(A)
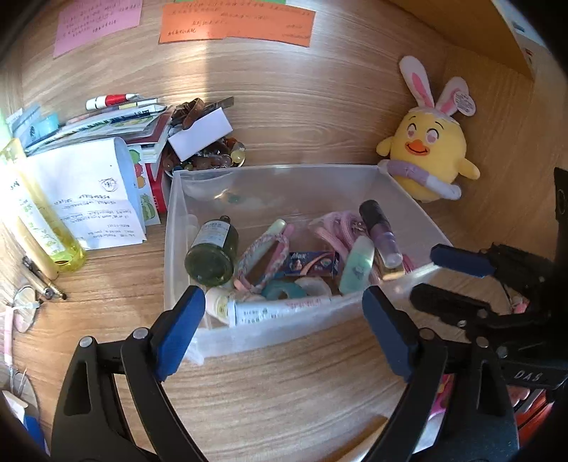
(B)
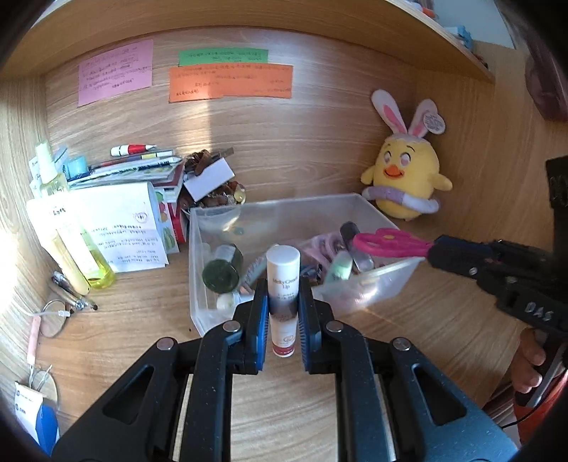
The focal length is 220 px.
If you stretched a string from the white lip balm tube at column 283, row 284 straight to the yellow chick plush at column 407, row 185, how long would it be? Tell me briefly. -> It's about 14.4 inches.
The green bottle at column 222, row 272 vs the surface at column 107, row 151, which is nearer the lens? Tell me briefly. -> The green bottle at column 222, row 272 is closer to the camera.
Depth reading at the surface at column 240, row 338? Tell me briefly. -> Approximately 3.0 inches.
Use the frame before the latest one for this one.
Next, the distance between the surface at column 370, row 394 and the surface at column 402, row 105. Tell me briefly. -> Around 18.7 inches.
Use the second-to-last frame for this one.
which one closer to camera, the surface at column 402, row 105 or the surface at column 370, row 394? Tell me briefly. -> The surface at column 370, row 394 sits closer.
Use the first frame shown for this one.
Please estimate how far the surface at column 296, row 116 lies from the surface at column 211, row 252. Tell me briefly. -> It comes to 10.4 inches.
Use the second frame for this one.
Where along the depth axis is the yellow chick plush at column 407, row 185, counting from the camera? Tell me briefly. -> Close to 14.1 inches.
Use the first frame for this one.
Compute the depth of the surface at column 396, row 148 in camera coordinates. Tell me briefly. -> The depth is 13.8 inches.
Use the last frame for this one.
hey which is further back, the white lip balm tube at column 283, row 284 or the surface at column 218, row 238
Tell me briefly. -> The surface at column 218, row 238, by depth.
